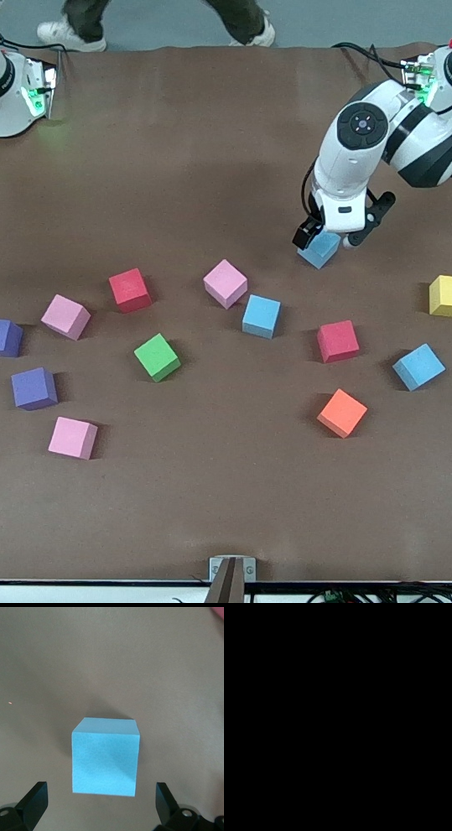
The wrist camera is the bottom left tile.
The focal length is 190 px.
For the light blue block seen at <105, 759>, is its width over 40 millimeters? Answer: yes
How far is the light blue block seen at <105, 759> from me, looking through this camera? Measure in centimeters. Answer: Its depth is about 15.5 centimeters.
